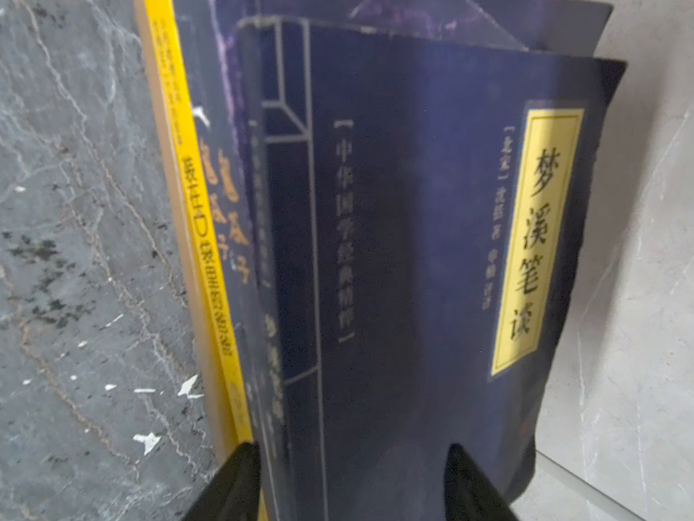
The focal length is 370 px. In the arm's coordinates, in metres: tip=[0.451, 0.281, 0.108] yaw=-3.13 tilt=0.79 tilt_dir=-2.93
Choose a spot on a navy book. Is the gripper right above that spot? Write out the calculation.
Navy book: pixel (420, 260)
Going straight down, the gripper lands at: (203, 321)
Gap right in the image ≈ 0.027 m
Gap up in the image ≈ 0.043 m
Image right, in the arm's axes = (cos(yaw), sin(yaw)) = (cos(-3.13), sin(-3.13)) = (-1.000, -0.012)
Image up, in the arm's axes = (-sin(yaw), cos(yaw)) = (0.012, -1.000)
Move = gap right × image right + gap up × image up = 0.027 × (-1.000, -0.012) + 0.043 × (0.012, -1.000) = (-0.026, -0.043) m
Target = tip + move = (0.451, 0.281) + (-0.026, -0.043) = (0.425, 0.238) m
Length of the move = √((-0.026)² + (-0.043)²) = 0.050 m
Lined up (within 0.02 m)? 0.050 ≥ 0.02, so no
